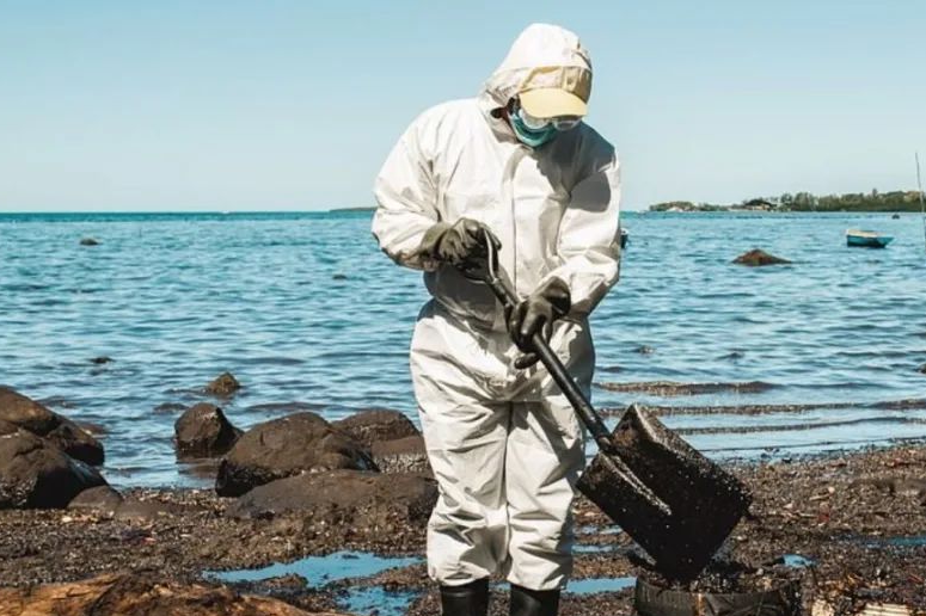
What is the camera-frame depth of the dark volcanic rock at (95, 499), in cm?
968.8
